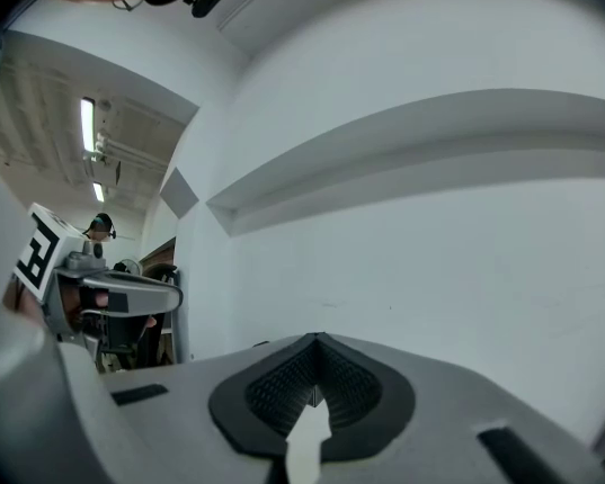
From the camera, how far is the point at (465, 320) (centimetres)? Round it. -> 27
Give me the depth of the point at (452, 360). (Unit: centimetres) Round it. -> 26
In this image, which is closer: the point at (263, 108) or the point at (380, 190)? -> point at (380, 190)
